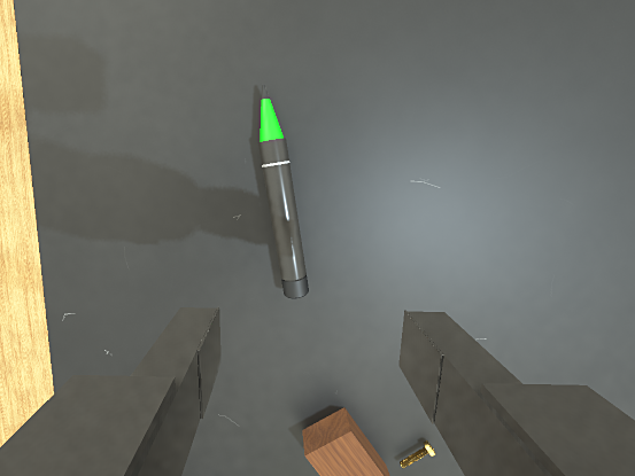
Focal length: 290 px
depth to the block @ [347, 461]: 0.22 m
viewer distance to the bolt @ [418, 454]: 0.25 m
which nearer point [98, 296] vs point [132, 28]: point [132, 28]
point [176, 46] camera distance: 0.16 m
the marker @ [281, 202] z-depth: 0.17 m
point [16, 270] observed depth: 0.83 m
